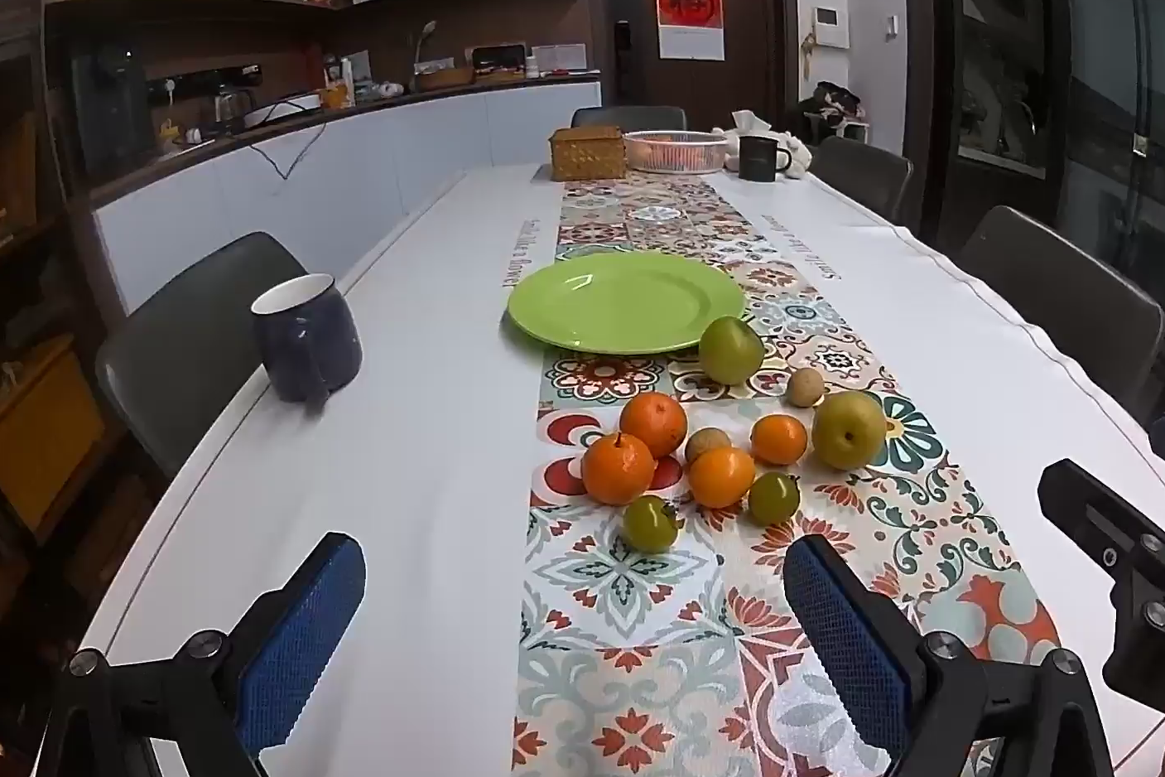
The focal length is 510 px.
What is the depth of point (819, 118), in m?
1.843
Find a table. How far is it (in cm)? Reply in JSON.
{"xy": [415, 494], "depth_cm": 29.8}
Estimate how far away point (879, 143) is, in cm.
175.1
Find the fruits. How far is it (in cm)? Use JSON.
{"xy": [726, 457], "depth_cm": 26.5}
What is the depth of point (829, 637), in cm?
8.4
